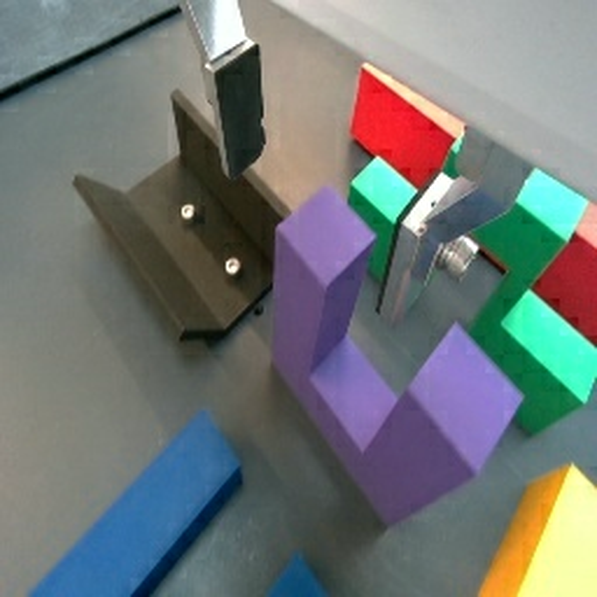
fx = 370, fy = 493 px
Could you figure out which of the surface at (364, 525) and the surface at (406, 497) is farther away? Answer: the surface at (364, 525)
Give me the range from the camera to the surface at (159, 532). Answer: approximately 163 mm
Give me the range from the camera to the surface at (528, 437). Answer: approximately 224 mm
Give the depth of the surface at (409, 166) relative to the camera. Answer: approximately 292 mm
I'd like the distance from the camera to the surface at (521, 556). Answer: approximately 173 mm
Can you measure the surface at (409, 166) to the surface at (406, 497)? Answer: approximately 200 mm
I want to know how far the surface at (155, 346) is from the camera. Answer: approximately 232 mm
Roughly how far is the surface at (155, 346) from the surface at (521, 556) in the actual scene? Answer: approximately 218 mm
